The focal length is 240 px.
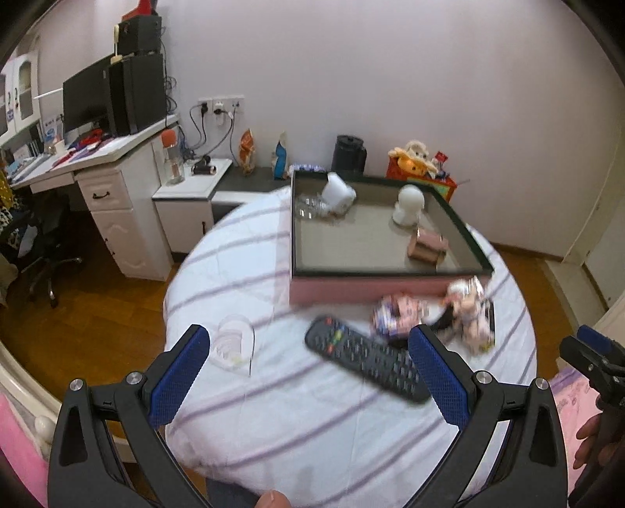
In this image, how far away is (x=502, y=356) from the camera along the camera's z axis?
0.23m

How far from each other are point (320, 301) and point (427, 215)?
12.24 inches

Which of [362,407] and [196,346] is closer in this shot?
[196,346]

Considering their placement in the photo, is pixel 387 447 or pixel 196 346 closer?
pixel 196 346

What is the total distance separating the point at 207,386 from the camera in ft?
0.63

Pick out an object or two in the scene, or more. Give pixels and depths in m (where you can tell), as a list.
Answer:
- black remote [363,360]: 0.220 m
- office chair [39,253]
- copper tin [425,244]: 0.324 m
- white desk [105,186]: 0.680 m
- round striped table [313,409]: 0.189 m
- clear heart-shaped dish [234,343]

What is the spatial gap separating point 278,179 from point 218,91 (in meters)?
0.56

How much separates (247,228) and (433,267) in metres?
0.29

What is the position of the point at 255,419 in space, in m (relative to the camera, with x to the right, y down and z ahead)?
(-0.046, 0.145, 0.178)

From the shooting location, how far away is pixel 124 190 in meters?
0.71

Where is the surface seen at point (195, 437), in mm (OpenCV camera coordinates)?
(-106, 171, 163)

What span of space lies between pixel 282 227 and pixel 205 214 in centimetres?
75.8

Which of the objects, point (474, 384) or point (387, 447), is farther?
point (387, 447)

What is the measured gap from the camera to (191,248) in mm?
1142

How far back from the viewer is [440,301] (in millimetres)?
270

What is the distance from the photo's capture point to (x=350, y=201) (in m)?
0.38

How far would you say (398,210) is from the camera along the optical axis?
0.39m

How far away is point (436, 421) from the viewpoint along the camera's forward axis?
17.6 cm
